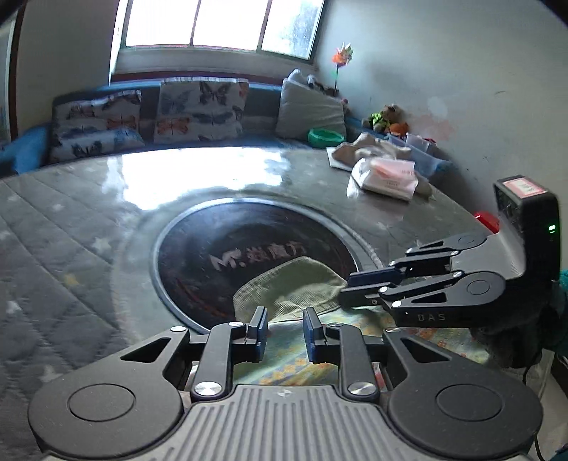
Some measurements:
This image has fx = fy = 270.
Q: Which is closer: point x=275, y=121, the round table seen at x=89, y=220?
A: the round table seen at x=89, y=220
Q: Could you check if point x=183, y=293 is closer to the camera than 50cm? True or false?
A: true
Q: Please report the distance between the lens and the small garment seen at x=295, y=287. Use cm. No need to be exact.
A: around 25cm
